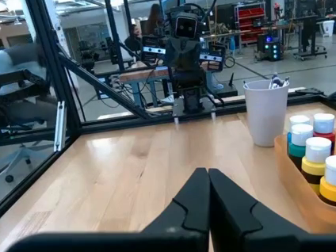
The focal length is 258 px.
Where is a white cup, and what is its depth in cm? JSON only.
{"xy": [264, 112], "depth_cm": 49.5}
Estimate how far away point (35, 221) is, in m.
0.405
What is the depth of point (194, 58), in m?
0.547
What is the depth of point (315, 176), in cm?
29.7
